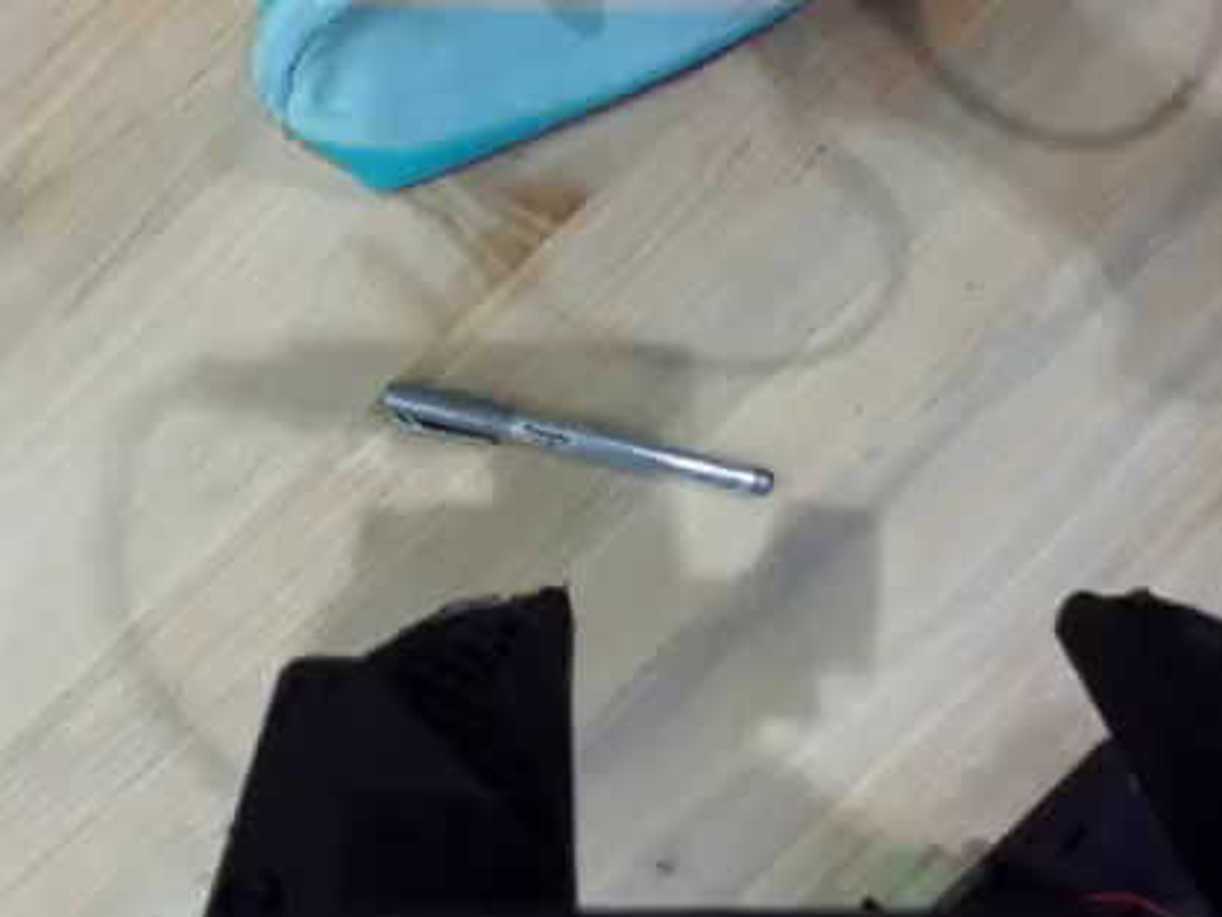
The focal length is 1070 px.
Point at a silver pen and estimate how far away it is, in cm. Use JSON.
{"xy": [578, 440], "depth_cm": 37.9}
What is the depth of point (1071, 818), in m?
0.410
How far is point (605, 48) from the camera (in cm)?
32.6
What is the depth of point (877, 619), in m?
0.404
